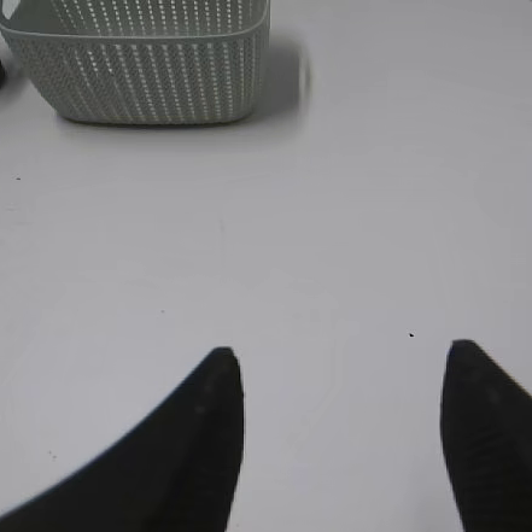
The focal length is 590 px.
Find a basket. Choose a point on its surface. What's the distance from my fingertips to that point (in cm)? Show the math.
Where the fingertips would meet: at (345, 391), depth ≈ 12.1 cm
Basket: at (145, 62), depth ≈ 44.1 cm
Ahead = object depth − fingertip depth = 44.1 − 12.1 = 32.0 cm
Right of the fingertips ≈ -15.1 cm
Down from the fingertips ≈ -17.7 cm
Straight-line distance = √(ahead² + right² + down²) = √(32.0² + (-15.1)² + (-17.7)²) = 39.6 cm
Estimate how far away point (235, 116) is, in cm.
50.0
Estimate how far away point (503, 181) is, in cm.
47.0
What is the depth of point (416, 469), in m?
0.33
